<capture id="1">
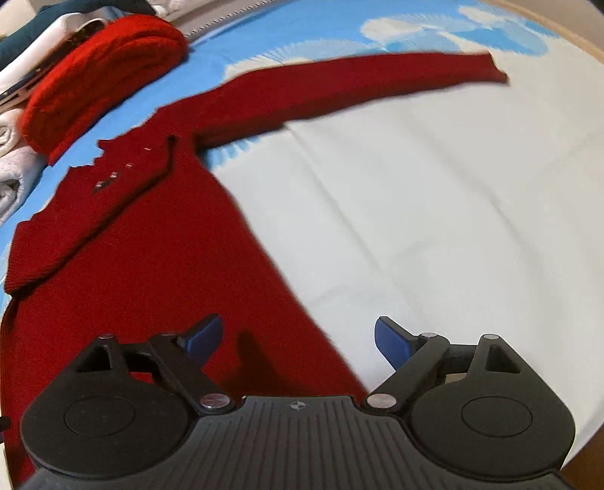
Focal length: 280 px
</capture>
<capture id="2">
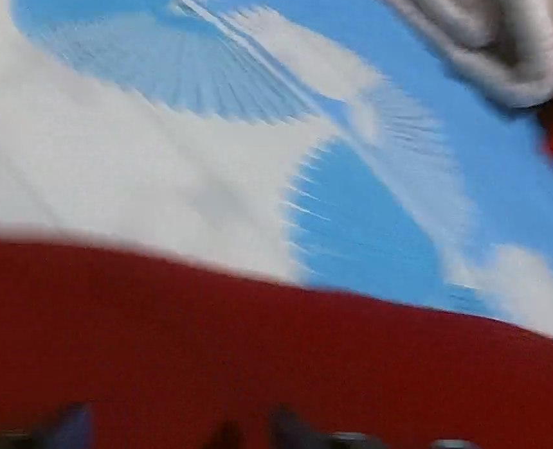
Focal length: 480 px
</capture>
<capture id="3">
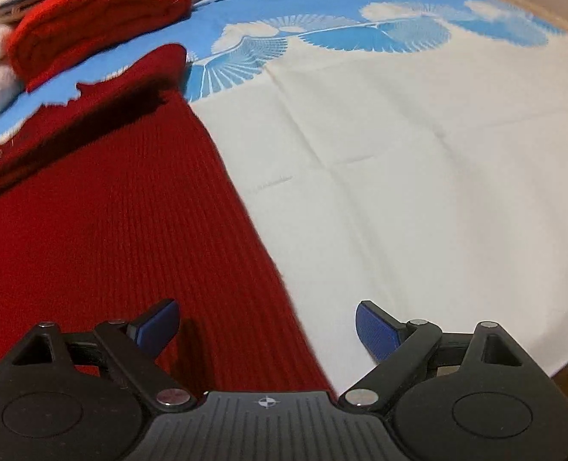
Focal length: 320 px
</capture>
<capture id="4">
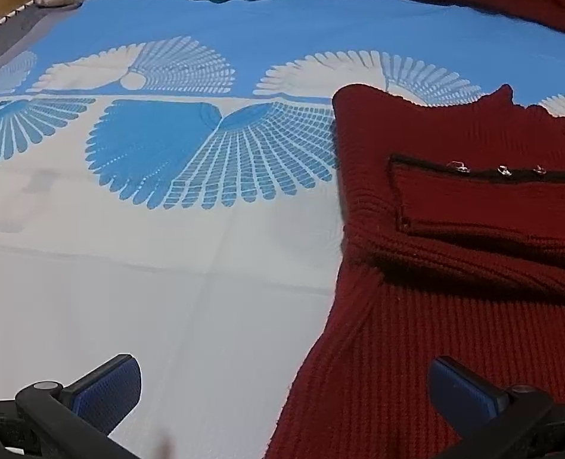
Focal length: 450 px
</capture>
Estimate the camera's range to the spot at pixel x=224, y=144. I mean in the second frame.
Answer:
I'd say 29.1 cm.
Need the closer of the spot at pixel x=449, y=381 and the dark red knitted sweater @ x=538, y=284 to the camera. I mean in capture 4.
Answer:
The spot at pixel x=449, y=381 is closer.
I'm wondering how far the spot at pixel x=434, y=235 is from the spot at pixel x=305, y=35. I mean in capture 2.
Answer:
Estimated: 22.7 cm.
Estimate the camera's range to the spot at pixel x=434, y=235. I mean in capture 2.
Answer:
I'd estimate 34.4 cm.
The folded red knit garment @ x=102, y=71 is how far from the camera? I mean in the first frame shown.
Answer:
I'd estimate 52.5 cm.
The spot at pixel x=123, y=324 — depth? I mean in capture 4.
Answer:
Estimated at 25.7 cm.
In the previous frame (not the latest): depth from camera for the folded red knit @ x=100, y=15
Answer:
Roughly 63.0 cm.
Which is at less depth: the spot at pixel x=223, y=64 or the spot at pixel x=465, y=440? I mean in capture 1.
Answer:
Pretty sure it's the spot at pixel x=465, y=440.
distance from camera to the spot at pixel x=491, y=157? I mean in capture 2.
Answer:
Depth: 48.9 cm.
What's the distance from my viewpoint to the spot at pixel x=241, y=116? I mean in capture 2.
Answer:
That's 31.5 cm.
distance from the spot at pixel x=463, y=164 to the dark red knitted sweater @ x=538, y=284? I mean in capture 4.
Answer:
About 10.9 cm.
